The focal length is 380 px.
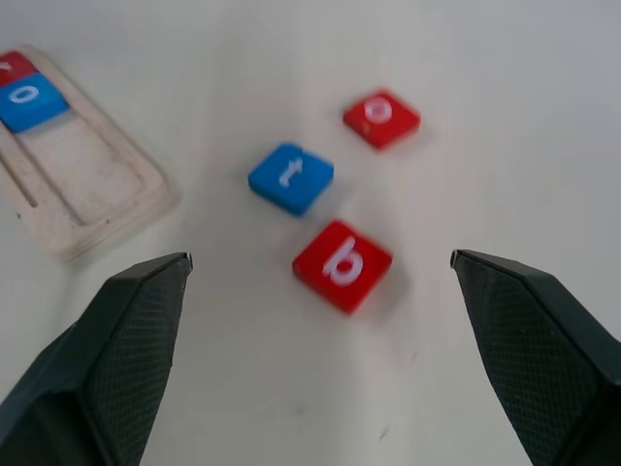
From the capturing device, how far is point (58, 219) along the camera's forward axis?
17.6 cm

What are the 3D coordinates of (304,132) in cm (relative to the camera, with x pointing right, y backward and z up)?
(0.0, -20.6, 5.4)

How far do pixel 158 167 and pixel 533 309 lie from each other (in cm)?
17.8

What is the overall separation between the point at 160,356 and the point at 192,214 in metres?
0.105

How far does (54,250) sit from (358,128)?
155 mm

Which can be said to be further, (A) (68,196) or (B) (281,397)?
(A) (68,196)

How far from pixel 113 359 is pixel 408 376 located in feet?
0.353

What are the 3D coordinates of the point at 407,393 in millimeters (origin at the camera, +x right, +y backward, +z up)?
(36, -134, -57)

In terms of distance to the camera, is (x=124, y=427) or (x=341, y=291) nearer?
(x=124, y=427)

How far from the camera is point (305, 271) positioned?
151 millimetres

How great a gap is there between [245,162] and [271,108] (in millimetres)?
43

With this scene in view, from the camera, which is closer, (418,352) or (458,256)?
(458,256)

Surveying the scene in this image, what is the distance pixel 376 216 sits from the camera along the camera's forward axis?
17.6cm

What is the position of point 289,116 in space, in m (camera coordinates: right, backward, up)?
(-0.009, -0.214, 0.065)

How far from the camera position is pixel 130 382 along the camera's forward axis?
6.7 centimetres

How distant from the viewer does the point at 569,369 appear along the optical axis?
6.1cm

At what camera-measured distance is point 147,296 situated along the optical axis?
7.5cm

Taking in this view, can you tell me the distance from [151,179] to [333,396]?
132 mm

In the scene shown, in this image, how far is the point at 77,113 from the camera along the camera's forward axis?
0.713 feet

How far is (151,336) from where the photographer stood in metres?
0.076

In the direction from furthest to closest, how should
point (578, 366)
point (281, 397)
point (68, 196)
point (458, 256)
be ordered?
point (68, 196) > point (281, 397) > point (458, 256) > point (578, 366)

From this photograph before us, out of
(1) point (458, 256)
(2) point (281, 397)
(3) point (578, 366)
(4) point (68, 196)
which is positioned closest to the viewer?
(3) point (578, 366)

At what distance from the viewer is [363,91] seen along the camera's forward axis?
0.224m
